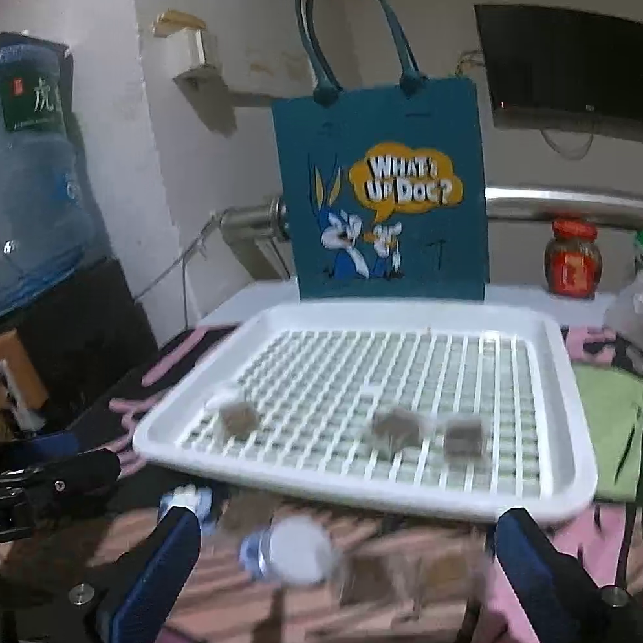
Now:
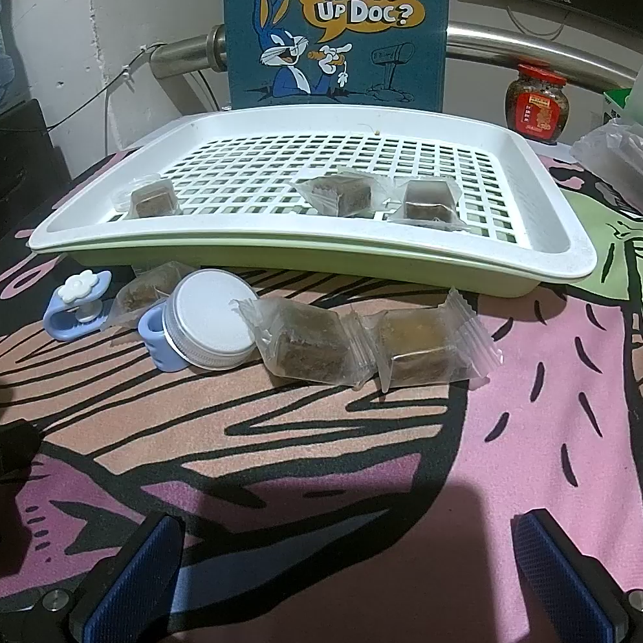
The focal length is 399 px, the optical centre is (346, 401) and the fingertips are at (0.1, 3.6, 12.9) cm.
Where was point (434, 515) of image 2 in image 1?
out of view
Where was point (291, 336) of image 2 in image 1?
[352, 582]
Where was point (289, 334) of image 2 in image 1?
[351, 580]
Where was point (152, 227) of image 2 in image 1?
[245, 469]
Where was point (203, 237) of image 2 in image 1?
[286, 486]
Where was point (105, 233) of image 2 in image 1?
[205, 464]
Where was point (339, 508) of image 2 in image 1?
out of view
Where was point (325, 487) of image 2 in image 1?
out of view
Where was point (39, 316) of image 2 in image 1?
[146, 506]
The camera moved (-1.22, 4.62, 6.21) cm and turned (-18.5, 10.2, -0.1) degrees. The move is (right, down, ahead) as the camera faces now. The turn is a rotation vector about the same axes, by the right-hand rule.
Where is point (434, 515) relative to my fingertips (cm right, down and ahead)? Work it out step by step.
In image 1: out of view, so can't triangulate
Depth by eye ~ 11.5 cm
Right of the camera ~ 2.7 cm
Down from the camera ~ 3.5 cm
From the fingertips = (right, down, depth) - fingertips = (2.7, 3.5, 11.5) - (0.1, 3.6, 12.9) = (2.6, -0.1, -1.4) cm
If I closed now, would that point be between the fingertips? maybe
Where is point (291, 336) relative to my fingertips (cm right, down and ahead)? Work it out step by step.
In image 1: (352, 582)
Lens distortion: too large to triangulate
Depth by eye ~ 12.7 cm
Right of the camera = (x - centre x) * depth / focal length = (291 - 346) * 12.7 / 399 = -1.8 cm
Down from the camera = (y - centre y) * depth / focal length = (336 - 401) * 12.7 / 399 = -2.1 cm
From the fingertips = (right, down, depth) - fingertips = (-1.8, -2.1, 12.7) - (0.1, 3.6, 12.9) = (-1.9, -5.7, -0.2) cm
If I closed now, would that point be between the fingertips? no
